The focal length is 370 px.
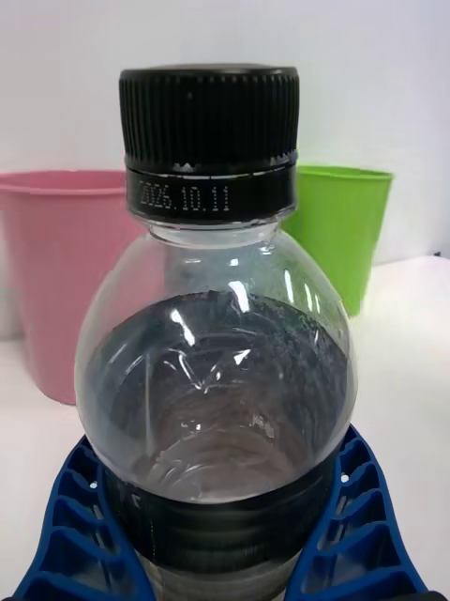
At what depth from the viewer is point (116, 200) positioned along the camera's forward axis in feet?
1.012

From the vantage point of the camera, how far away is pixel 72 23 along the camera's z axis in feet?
1.323

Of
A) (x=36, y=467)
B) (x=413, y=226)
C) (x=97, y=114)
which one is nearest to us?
(x=36, y=467)

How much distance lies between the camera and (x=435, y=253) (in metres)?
0.953

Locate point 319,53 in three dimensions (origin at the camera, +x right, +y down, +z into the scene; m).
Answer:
(0.148, -0.385, 0.565)

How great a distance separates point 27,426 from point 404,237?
2.752 ft

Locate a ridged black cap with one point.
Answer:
(208, 114)

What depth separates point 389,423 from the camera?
1.258 feet

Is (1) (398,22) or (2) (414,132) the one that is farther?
(2) (414,132)

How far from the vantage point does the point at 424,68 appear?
679mm

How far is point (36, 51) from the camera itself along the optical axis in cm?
39.6

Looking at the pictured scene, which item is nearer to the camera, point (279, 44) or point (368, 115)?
point (279, 44)

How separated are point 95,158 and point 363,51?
477mm

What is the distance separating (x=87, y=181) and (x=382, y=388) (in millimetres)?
426

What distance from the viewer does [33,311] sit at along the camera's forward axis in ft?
1.154

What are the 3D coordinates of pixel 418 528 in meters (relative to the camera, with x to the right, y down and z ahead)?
(0.145, 0.168, 0.272)

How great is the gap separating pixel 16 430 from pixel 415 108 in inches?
33.12

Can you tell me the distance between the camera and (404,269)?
32.97 inches
